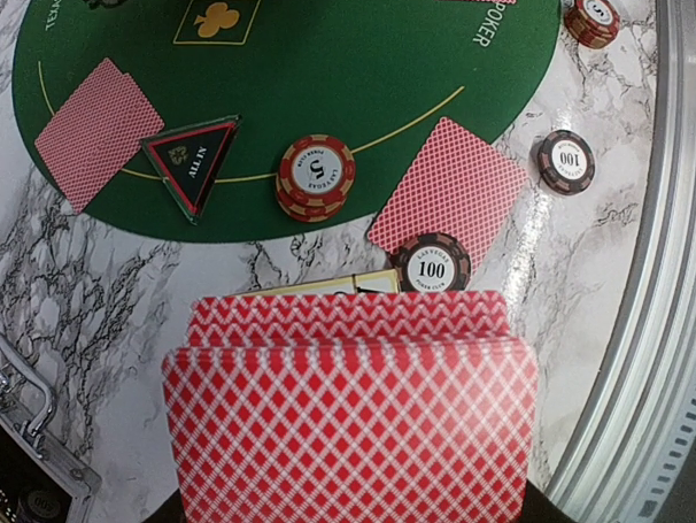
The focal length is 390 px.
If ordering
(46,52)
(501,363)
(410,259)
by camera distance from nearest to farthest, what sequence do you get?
(501,363) < (410,259) < (46,52)

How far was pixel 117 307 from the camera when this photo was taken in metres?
0.218

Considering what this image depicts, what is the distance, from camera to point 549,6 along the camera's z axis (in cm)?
22.0

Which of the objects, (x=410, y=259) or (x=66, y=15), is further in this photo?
(x=66, y=15)

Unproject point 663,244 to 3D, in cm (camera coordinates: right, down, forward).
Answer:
(22.3, -1.3, 21.1)

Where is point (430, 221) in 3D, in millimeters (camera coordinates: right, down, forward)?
(46, -23, 213)

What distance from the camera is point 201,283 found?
21.8 cm

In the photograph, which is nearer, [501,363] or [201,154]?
[501,363]

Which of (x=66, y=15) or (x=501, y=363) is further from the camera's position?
(x=66, y=15)

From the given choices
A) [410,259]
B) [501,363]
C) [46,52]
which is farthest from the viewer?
[46,52]

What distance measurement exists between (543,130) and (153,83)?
0.261 metres

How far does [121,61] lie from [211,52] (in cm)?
7.6

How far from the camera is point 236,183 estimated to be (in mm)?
218

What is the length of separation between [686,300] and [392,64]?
10.55 inches

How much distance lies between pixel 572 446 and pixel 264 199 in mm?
252

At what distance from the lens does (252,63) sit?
0.729ft

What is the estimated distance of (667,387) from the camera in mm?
206

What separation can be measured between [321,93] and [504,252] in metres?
0.145

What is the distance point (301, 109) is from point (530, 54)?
15.9 cm

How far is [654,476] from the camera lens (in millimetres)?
202

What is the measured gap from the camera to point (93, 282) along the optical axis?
8.64 inches

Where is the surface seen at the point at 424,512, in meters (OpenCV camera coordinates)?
(0.013, 0.043, 0.056)

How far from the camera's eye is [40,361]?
218 mm
